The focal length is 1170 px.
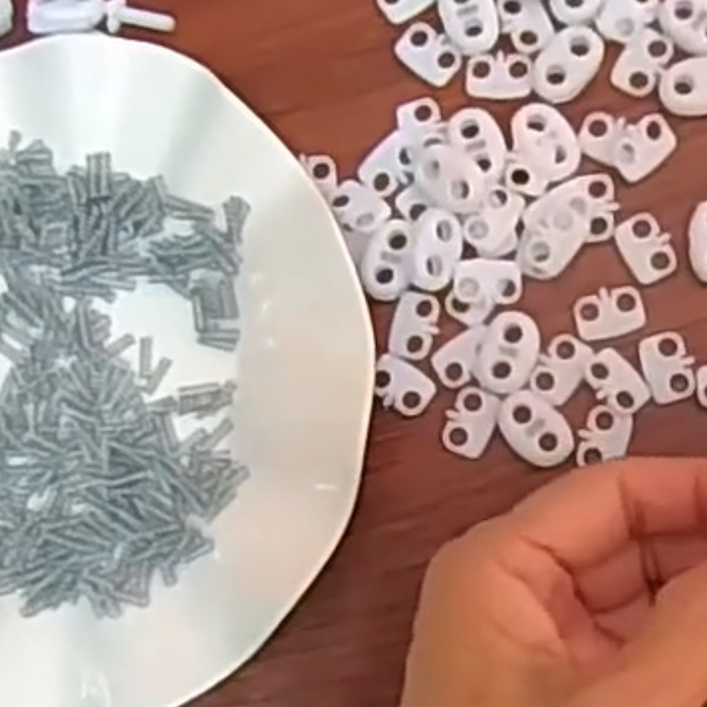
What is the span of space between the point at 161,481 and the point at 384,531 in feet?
0.21

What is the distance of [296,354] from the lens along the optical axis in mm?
319

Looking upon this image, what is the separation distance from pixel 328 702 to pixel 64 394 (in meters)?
0.11

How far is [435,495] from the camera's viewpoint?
1.042 ft

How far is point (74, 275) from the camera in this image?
341mm

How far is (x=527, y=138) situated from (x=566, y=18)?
0.117ft

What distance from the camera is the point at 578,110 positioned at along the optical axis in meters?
0.33

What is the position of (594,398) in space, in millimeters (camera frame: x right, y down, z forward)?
(66, 12, 313)

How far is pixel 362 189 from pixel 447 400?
0.06 m

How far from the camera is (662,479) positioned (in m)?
0.26

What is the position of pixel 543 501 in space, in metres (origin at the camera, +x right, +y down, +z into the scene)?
(0.043, 0.033, 0.258)

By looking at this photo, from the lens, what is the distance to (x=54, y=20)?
0.35 m

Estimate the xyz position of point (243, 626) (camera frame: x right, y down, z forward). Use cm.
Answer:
(-2.8, 7.1, 30.2)

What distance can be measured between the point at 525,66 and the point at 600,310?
0.237 feet

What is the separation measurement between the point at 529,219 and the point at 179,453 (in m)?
0.12

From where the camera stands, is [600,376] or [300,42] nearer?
[600,376]

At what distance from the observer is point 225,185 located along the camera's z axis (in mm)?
326

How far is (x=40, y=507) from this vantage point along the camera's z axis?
332 mm

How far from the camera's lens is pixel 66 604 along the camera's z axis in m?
0.32
